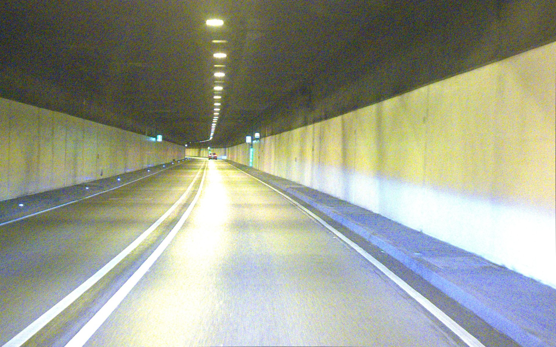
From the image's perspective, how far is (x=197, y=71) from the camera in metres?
42.0

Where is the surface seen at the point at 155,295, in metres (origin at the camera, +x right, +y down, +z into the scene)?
(-1.30, 1.34, 10.65)

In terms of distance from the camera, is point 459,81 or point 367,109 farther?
point 367,109

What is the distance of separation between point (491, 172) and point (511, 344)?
5547mm

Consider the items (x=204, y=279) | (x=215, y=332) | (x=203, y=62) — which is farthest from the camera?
(x=203, y=62)

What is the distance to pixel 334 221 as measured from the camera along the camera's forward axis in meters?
22.2

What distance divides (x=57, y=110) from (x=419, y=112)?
17153 millimetres

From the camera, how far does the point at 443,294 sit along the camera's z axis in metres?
10.8

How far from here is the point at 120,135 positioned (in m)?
53.5

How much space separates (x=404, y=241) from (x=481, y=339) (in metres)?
7.67

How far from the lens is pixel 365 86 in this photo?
27678 mm

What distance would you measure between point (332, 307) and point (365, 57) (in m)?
18.8

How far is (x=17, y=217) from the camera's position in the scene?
2263cm

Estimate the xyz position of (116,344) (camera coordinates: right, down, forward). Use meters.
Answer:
(-1.27, 1.38, 7.90)

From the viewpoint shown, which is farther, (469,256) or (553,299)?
(469,256)

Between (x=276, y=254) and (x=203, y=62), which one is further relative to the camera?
(x=203, y=62)

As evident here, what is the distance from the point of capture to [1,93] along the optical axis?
25105 millimetres

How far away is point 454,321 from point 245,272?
4.12 m

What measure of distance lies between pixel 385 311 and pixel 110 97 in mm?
40147

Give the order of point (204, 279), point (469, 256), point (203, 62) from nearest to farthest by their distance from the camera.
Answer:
point (204, 279)
point (469, 256)
point (203, 62)

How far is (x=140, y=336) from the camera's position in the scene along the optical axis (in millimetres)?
8266

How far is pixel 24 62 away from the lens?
27.8 m

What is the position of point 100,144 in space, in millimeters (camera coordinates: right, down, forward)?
(-7905, -1126, 44658)
